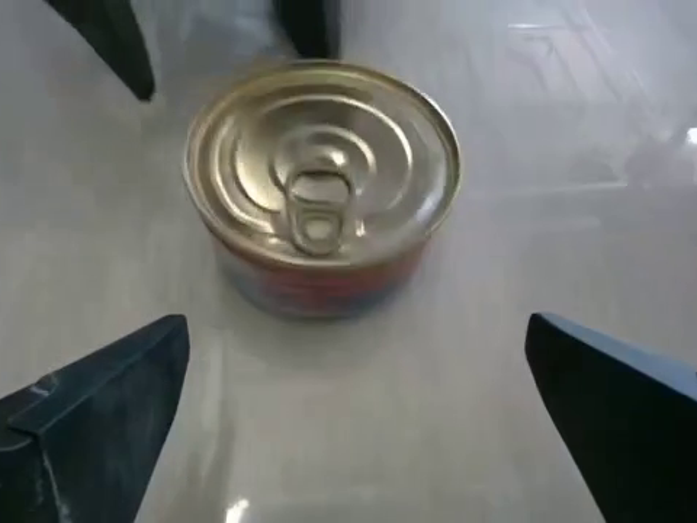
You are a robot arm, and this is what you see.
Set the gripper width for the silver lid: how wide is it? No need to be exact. 3 in
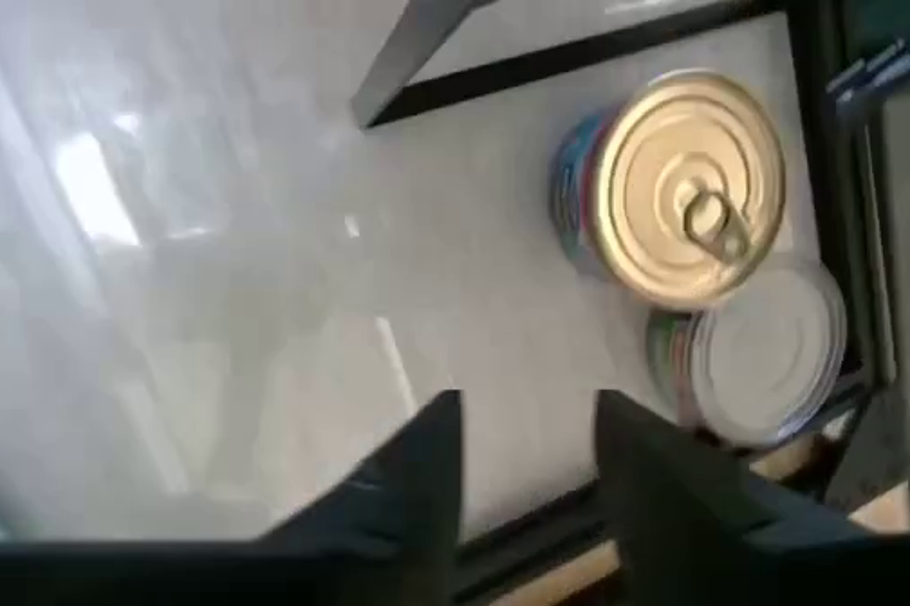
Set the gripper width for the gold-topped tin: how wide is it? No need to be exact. 3 in
